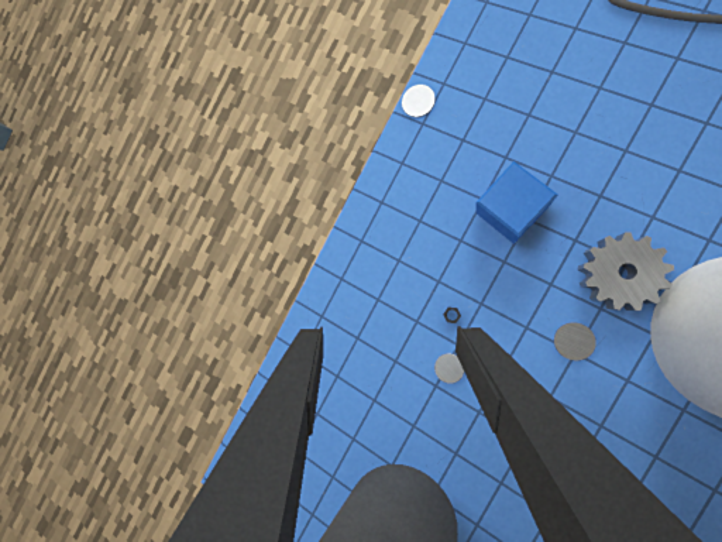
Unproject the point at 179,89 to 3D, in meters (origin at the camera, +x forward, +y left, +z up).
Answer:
(1.403, 0.641, 0.641)

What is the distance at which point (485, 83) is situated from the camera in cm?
25.8

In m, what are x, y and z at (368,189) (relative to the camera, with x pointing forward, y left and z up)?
(0.274, -0.005, 0.056)

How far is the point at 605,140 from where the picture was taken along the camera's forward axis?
0.775 ft

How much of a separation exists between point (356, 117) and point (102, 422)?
4.399 ft

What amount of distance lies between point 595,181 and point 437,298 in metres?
0.116

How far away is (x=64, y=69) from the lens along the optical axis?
1568mm

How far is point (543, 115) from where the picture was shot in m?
0.247

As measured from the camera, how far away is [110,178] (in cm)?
145.8

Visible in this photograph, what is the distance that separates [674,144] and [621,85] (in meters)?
0.046

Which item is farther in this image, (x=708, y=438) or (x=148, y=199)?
(x=148, y=199)

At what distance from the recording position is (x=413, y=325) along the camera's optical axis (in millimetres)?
258

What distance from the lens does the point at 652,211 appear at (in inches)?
8.92

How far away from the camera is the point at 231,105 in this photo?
1337mm

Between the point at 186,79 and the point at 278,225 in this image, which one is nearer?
the point at 278,225

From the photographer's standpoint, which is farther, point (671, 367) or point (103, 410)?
point (103, 410)

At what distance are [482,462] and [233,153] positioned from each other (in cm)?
129.3
